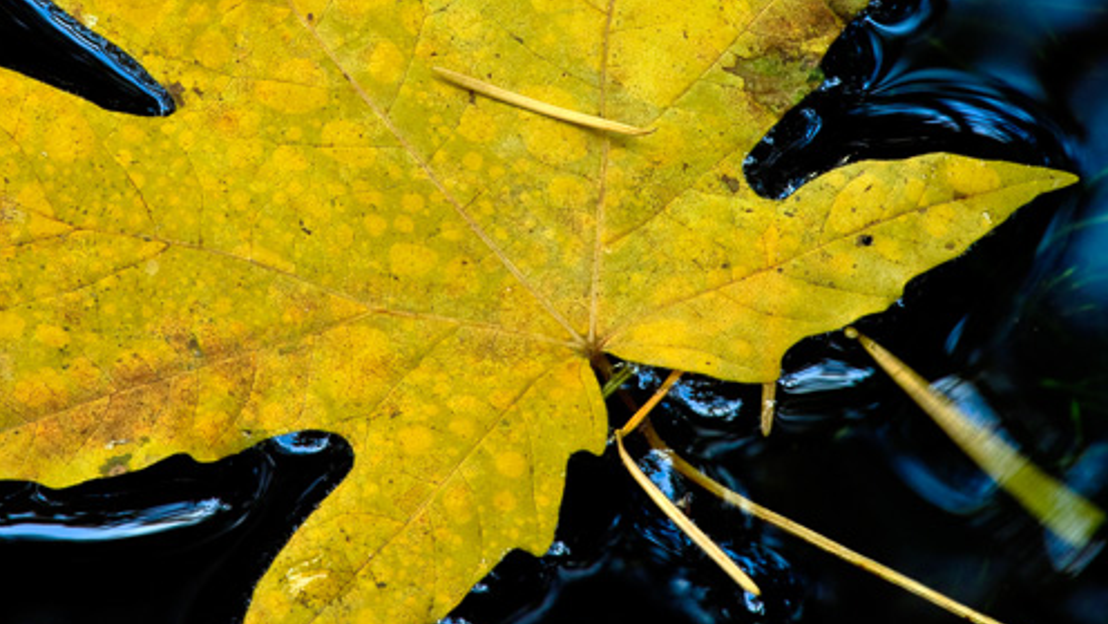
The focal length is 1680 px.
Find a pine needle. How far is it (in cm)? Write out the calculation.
Pixel: (995, 457)
Edges: (849, 329), (1093, 535)
Size in pixels = sqrt((1093 - 849)**2 + (535 - 329)**2) = 319 px
Actual size ~ 5.0 cm
Distance = focal length * actual size / size in pixels = 1680 * 5.0 / 319 = 26.3 cm
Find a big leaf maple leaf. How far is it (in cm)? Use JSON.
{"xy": [329, 119], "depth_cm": 23.2}
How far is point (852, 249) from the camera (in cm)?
23.3
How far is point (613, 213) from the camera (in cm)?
23.7
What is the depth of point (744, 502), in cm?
26.3
